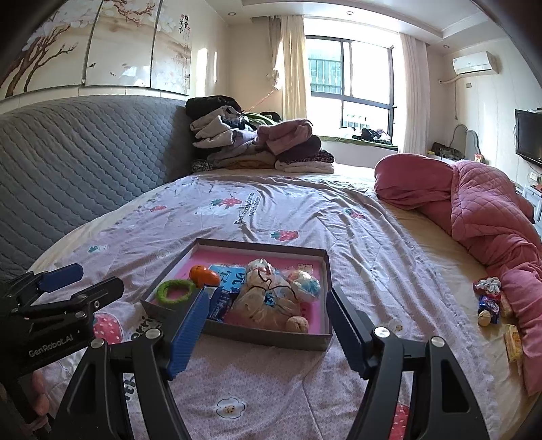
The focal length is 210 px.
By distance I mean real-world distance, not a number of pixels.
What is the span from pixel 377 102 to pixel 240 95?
7.405 feet

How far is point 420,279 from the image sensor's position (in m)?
0.351

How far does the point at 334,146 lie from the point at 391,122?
1397 millimetres

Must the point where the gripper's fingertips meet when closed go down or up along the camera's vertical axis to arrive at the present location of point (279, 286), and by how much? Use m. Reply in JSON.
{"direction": "down", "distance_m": 0.034}

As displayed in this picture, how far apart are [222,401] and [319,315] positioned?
19.2cm

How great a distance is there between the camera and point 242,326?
10.60 inches

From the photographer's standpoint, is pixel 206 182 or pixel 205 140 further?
pixel 205 140

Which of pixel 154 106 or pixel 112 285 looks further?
pixel 154 106

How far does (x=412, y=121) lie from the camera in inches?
80.11

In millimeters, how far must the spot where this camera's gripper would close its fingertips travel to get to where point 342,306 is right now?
49

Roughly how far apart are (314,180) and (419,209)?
20.96 inches

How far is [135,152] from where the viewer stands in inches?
34.09

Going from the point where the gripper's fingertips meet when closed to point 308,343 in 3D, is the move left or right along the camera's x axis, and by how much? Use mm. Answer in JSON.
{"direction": "right", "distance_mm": 51}

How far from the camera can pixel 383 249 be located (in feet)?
1.561

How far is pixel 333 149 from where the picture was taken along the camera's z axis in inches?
103.32

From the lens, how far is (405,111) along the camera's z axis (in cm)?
201.2

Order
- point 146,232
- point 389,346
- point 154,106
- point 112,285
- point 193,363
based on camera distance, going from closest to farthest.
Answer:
point 389,346
point 112,285
point 193,363
point 146,232
point 154,106

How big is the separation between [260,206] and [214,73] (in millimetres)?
2368

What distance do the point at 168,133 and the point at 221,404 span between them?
4.639ft

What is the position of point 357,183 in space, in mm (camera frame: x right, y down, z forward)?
(492, -298, 1059)

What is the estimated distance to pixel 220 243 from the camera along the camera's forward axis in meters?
0.474

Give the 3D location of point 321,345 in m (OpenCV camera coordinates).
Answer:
(0.070, 0.146, 0.245)

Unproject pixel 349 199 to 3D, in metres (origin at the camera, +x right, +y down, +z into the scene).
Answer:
(0.311, -0.145, 0.760)

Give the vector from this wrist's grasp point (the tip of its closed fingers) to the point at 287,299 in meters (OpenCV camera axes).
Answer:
(0.026, 0.052, 0.159)

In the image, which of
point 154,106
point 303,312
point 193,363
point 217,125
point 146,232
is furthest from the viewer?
point 217,125

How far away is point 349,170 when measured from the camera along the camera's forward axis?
1381 millimetres

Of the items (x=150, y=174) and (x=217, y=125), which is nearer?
(x=150, y=174)
